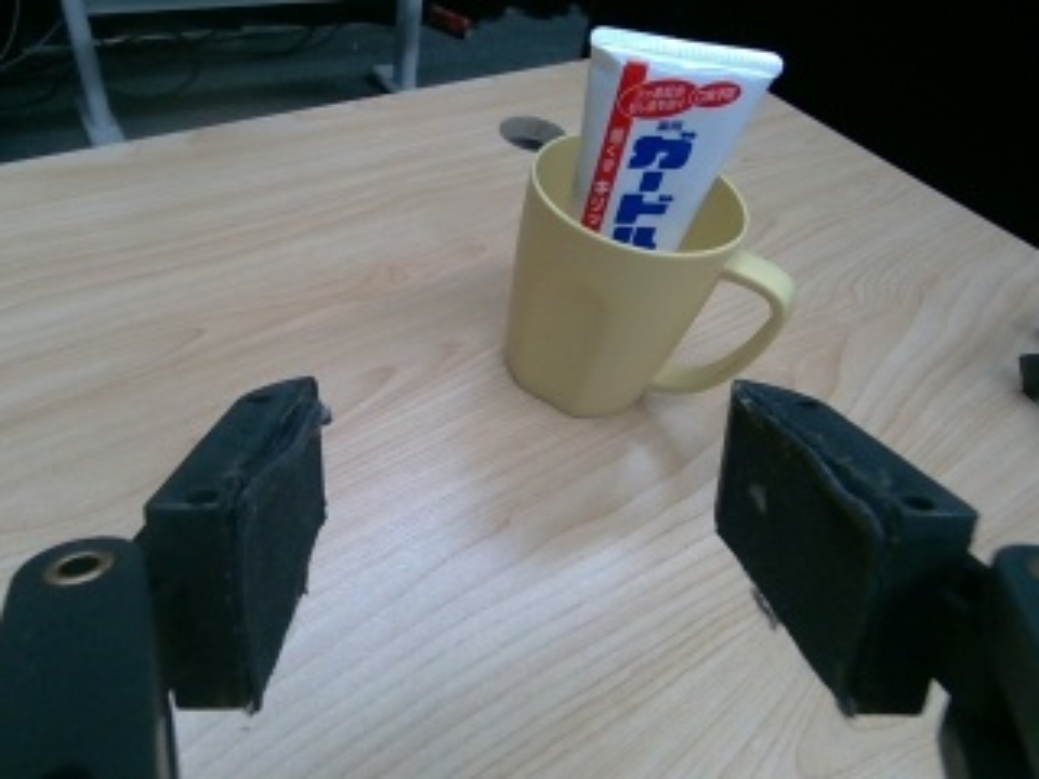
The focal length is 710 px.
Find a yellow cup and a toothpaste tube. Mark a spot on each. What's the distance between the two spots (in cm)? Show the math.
Yellow cup: pixel (608, 300), depth ≈ 26.7 cm
Toothpaste tube: pixel (676, 89), depth ≈ 22.9 cm
Gap in the image plane ≈ 6.6 cm
Depth gap = 26.7 - 22.9 = 3.8 cm
Straight-line distance = √(gap in the image plane² + depth gap²) = √(6.6² + 3.8²) = 7.6 cm
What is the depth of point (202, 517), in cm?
6.8
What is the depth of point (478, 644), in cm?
25.1
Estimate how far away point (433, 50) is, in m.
2.11
